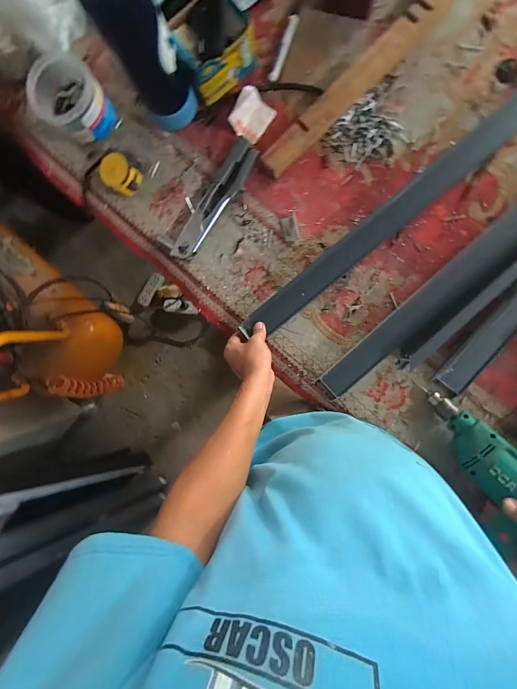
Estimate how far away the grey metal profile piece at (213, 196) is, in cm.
59.2
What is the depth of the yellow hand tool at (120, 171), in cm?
58.7
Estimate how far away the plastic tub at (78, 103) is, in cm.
60.3
